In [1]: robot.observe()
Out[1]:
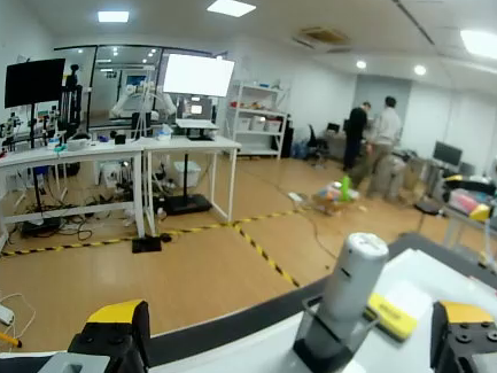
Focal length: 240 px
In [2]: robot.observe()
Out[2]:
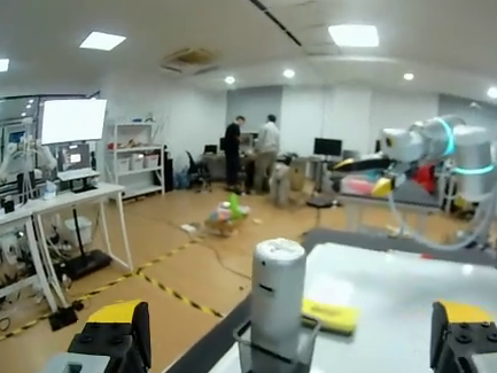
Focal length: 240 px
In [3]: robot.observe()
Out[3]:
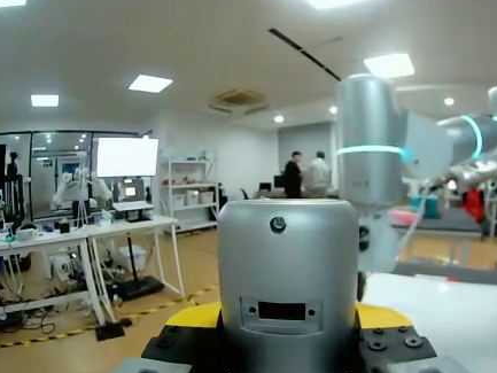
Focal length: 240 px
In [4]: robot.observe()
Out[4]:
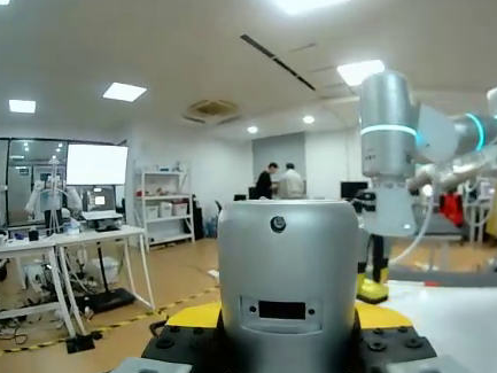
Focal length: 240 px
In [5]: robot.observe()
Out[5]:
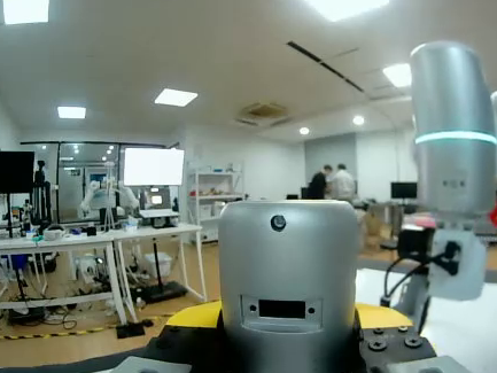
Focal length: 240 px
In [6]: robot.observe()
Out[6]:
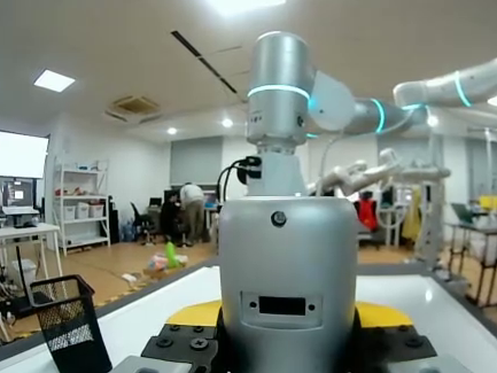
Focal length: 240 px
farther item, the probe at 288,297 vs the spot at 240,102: spot at 240,102
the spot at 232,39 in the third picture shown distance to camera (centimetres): 239
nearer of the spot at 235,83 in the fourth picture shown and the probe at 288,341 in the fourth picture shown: probe at 288,341 in the fourth picture shown
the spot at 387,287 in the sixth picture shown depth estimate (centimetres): 43
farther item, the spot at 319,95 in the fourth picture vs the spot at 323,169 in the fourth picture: spot at 323,169 in the fourth picture
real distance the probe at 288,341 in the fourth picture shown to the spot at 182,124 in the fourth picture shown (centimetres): 553
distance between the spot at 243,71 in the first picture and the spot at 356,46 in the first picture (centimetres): 227
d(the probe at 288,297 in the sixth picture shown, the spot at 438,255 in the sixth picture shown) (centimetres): 238
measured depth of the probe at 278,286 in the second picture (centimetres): 19
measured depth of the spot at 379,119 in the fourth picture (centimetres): 33
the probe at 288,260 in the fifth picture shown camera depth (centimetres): 7
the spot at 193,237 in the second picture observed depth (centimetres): 269
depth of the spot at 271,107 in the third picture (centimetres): 479
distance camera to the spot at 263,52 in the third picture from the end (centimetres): 248
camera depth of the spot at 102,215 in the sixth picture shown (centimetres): 432
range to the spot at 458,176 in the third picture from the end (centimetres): 105
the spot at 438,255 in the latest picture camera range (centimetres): 165
